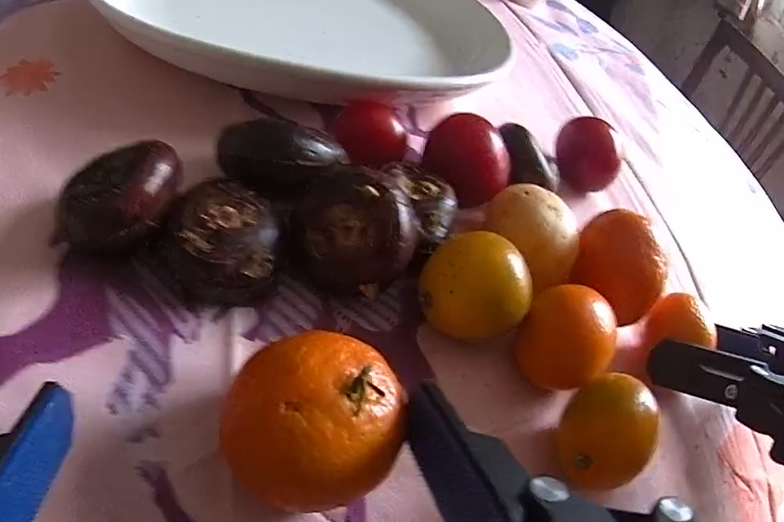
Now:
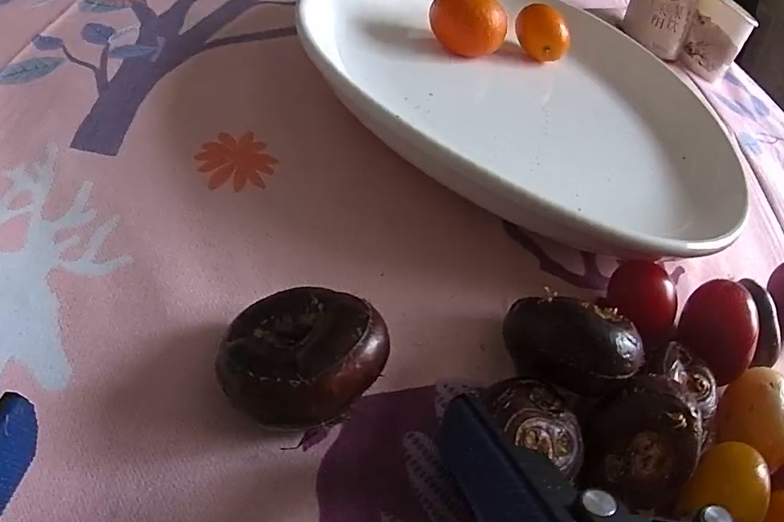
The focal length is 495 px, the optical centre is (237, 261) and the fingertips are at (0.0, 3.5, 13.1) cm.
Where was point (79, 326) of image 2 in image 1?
out of view
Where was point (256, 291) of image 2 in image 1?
[27, 154]
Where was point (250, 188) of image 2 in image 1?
[35, 92]
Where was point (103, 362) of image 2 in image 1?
out of view
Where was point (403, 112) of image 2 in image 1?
[152, 19]
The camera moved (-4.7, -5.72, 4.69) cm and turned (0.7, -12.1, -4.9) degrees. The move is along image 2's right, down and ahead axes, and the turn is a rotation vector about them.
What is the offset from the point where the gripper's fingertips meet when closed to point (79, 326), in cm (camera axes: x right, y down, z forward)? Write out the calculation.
Match in image 1: out of view, so can't triangulate
Estimated depth ≈ 15.0 cm
Right of the camera ≈ -5.0 cm
Down from the camera ≈ 2.1 cm
From the fingertips = (right, down, depth) − fingertips = (-5.0, 2.1, 15.0) − (0.0, 3.5, 13.1) = (-5.0, -1.4, 1.9) cm
Between the fingers? no
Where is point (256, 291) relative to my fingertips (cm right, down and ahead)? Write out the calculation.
Match in image 1: (27, 154)
Lens distortion: too large to triangulate
Estimated depth ≈ 15.7 cm
Right of the camera = (x − centre x) × depth ÷ focal length = (256 − 237) × 15.7 ÷ 495 = 0.6 cm
Down from the camera = (y − centre y) × depth ÷ focal length = (291 − 261) × 15.7 ÷ 495 = 1.0 cm
From the fingertips = (right, down, depth) − fingertips = (0.6, 1.0, 15.7) − (0.0, 3.5, 13.1) = (0.6, -2.5, 2.6) cm
Between the fingers? no
